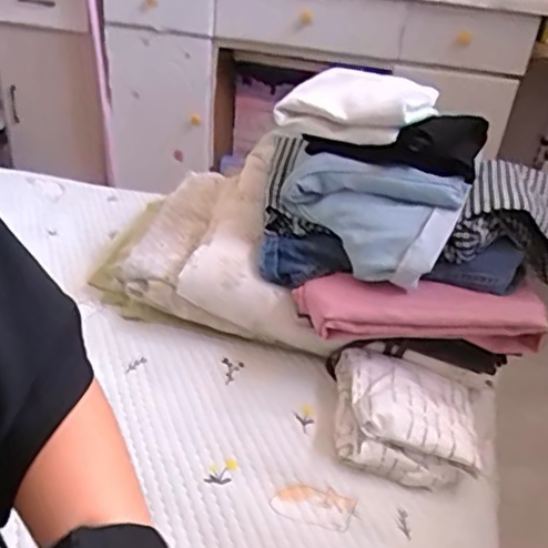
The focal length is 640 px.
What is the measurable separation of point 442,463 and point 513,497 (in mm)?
748

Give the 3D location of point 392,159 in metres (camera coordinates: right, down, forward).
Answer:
(0.128, -0.121, 0.739)

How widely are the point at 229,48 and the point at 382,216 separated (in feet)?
4.087

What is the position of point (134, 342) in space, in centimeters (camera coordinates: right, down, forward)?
(-17.6, 8.7, 80.0)

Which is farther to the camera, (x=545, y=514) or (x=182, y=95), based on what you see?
(x=182, y=95)

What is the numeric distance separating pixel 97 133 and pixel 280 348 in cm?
129.8

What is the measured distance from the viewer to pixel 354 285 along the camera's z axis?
739 mm

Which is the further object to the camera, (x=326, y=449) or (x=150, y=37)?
(x=150, y=37)

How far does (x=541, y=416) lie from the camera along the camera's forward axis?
4.617 feet

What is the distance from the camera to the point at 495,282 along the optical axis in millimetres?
753

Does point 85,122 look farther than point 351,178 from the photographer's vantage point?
Yes

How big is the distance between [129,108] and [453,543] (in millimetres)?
1555

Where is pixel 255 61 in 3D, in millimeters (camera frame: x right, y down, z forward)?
(-54, -568, 1875)

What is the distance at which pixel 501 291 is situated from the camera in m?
0.765

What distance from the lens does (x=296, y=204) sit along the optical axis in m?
0.763

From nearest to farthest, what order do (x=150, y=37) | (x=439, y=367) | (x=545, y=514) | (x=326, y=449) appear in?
(x=326, y=449) < (x=439, y=367) < (x=545, y=514) < (x=150, y=37)

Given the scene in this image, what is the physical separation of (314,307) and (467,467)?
0.233 m

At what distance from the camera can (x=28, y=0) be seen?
1.830 metres

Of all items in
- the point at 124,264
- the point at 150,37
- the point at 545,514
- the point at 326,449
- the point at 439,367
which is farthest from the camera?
the point at 150,37

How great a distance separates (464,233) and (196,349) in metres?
0.342

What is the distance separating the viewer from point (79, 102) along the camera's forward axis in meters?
1.895

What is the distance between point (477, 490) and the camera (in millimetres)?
687

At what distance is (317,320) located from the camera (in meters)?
0.705
